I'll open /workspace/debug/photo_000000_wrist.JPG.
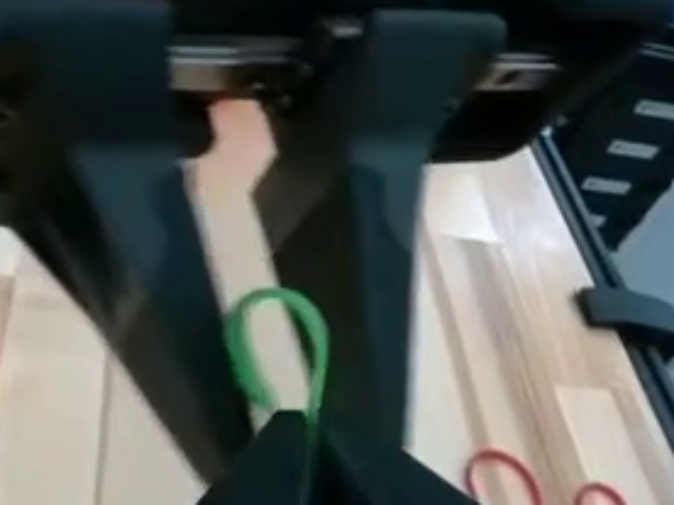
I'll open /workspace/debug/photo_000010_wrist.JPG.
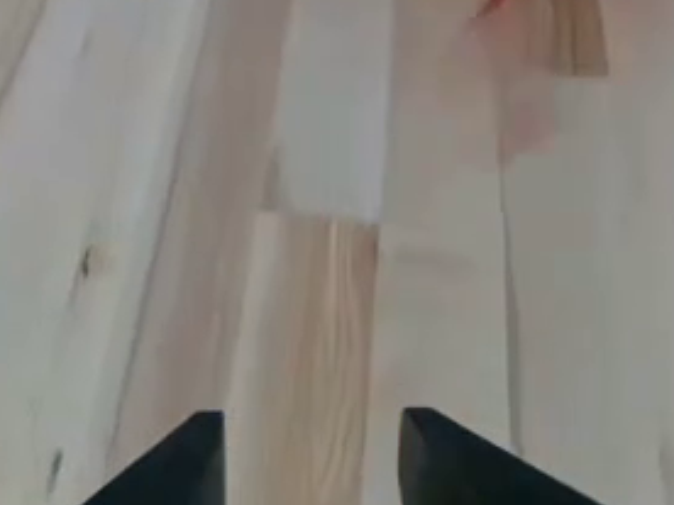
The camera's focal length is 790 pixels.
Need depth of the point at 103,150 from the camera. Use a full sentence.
Along the camera's viewing axis, the point at 103,150 is 30.5 cm out.

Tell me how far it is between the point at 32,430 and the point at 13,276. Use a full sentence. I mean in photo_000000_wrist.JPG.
The vector from the point at 32,430 to the point at 13,276 has a length of 8.4 cm.

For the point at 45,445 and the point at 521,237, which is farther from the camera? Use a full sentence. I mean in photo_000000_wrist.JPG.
Seen from the camera, of the point at 45,445 and the point at 521,237 the further one is the point at 521,237.

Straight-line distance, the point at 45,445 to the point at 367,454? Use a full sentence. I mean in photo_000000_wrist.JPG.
The point at 367,454 lies at a distance from the point at 45,445 of about 24.6 cm.

